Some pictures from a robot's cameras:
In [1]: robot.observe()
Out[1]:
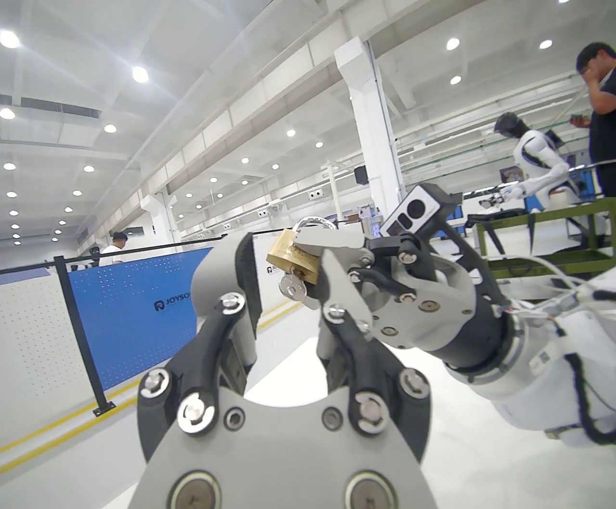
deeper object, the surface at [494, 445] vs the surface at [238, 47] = The surface at [238, 47].
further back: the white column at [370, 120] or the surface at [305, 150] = The surface at [305, 150].
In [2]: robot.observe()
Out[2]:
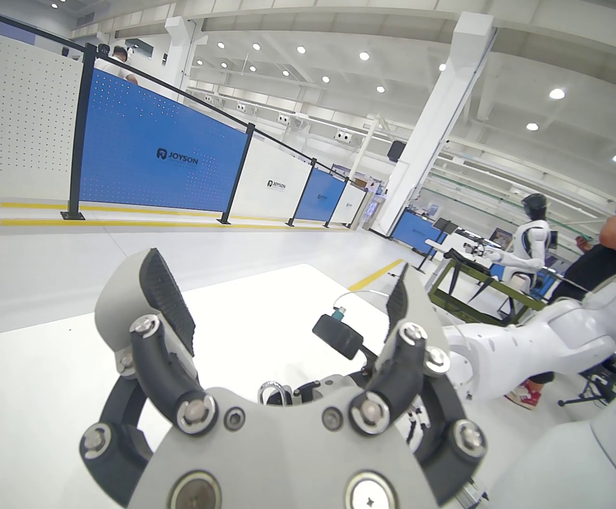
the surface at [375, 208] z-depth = 19.9 feet.
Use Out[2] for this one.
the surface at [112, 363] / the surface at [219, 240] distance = 6.7 feet.
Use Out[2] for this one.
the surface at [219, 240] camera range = 7.5 feet.
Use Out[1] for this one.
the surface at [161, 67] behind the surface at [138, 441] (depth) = 14.4 feet.
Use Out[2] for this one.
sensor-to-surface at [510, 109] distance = 18.8 feet.
